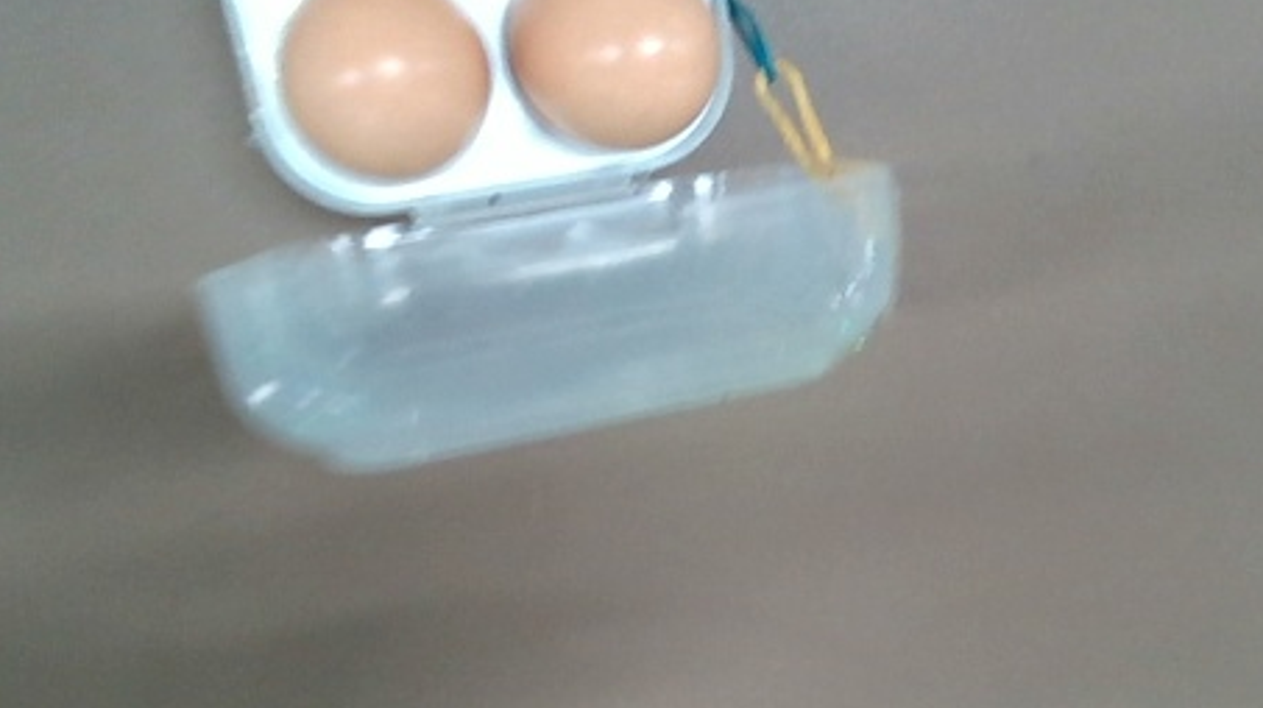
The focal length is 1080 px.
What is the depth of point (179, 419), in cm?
26.2
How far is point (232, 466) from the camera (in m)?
0.27
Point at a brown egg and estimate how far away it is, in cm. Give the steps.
Location: (386, 65)
Opposite edges: (314, 144), (454, 4)
Span in pixels = sqrt((454 - 314)^2 + (144 - 4)^2) = 198 px
True span ≈ 3.9 cm
Distance = focal length * true span / span in pixels = 1080 * 3.9 / 198 = 21.3 cm
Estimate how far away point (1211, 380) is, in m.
0.34
